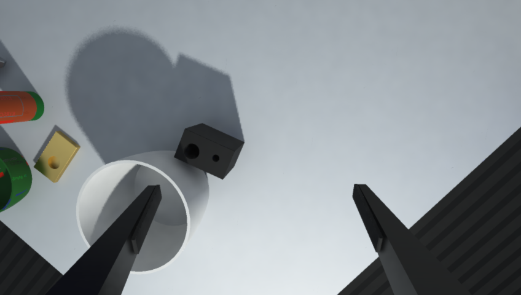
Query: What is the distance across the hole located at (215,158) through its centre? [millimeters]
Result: 9
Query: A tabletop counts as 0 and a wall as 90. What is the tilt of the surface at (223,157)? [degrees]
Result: 0
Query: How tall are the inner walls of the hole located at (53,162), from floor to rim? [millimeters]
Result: 7
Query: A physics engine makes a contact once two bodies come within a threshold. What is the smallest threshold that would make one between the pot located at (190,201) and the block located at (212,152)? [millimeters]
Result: 6
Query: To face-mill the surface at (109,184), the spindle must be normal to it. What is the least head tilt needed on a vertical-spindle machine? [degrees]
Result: 86
